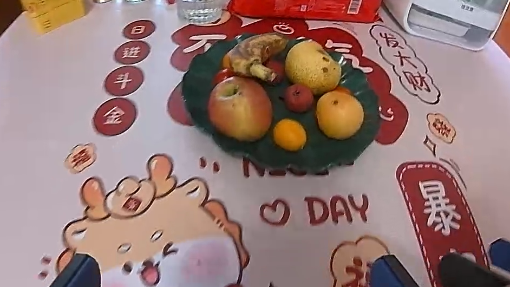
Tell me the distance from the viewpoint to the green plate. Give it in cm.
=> 35.0cm
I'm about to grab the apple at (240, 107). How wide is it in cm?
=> 6.5cm
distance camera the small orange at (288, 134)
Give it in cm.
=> 34.0cm
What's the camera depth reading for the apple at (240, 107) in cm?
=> 31.5cm
